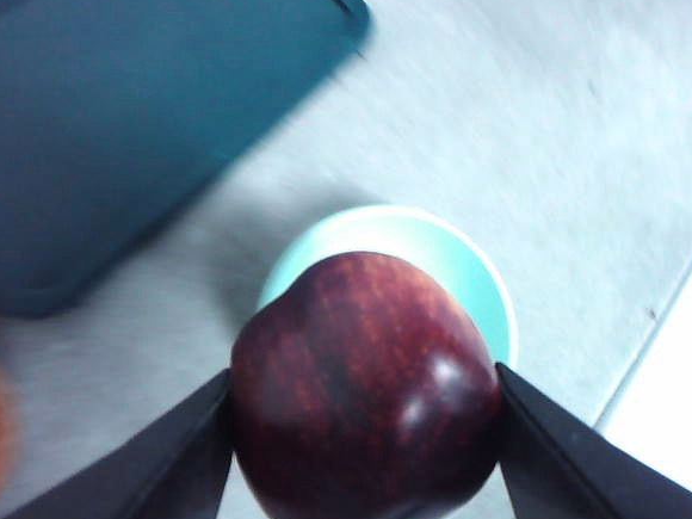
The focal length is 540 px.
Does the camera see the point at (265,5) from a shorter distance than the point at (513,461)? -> no
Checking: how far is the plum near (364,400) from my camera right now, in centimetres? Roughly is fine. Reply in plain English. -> Roughly 9 centimeters.
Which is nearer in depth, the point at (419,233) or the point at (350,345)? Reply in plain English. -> Going with the point at (350,345).
